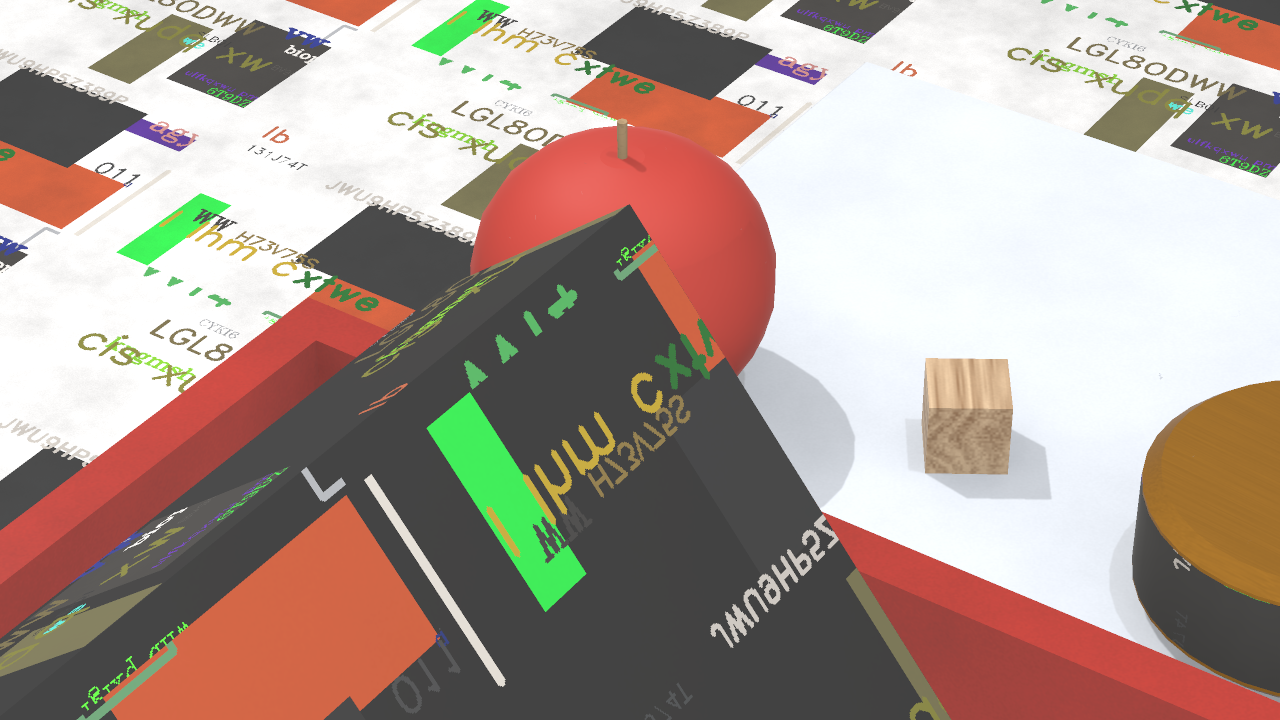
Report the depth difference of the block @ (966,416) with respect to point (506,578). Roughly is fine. 11 inches
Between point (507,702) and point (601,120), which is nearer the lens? point (507,702)
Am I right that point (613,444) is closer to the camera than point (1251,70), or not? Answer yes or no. yes
